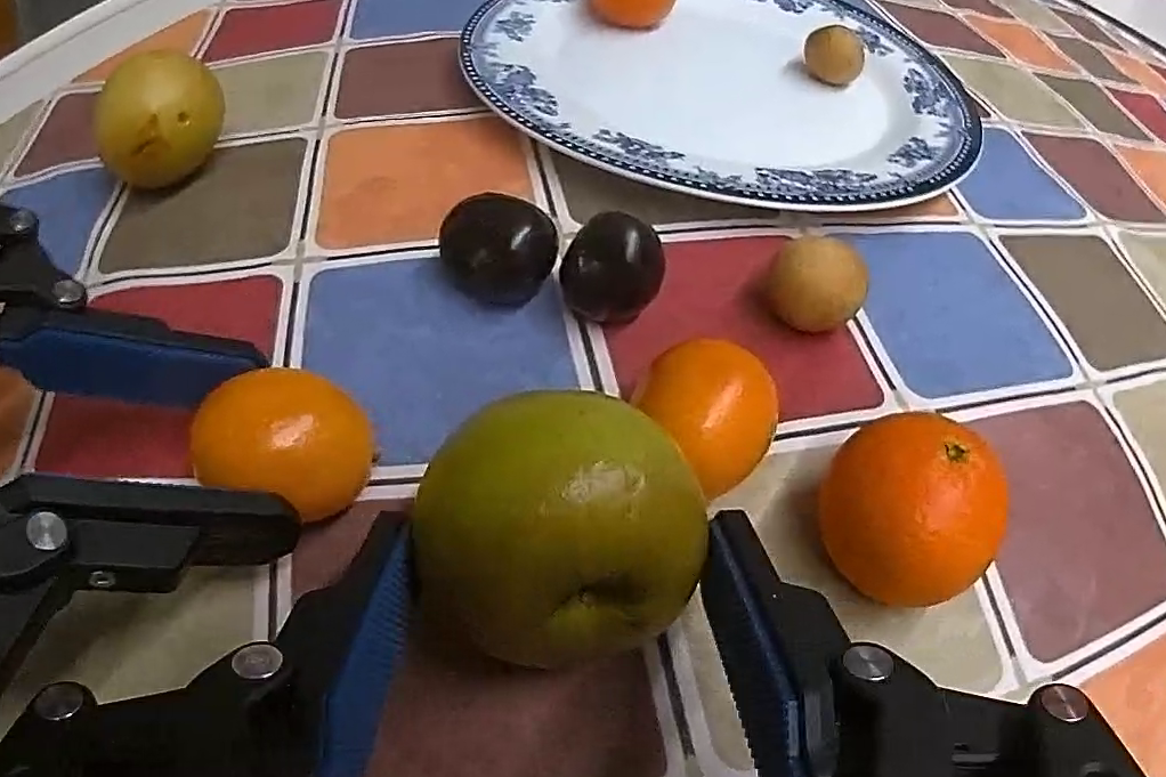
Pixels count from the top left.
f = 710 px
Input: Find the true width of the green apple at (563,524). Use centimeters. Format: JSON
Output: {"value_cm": 4.6}
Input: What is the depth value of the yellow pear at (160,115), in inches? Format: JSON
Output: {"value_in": 7.5}
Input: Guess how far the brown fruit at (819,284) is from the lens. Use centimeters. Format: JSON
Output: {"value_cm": 16.7}
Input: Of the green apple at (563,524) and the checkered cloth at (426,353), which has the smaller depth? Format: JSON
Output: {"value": "green apple"}
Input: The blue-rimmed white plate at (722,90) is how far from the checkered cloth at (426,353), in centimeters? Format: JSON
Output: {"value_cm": 16.8}
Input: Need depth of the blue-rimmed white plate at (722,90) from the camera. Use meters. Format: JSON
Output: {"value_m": 0.263}
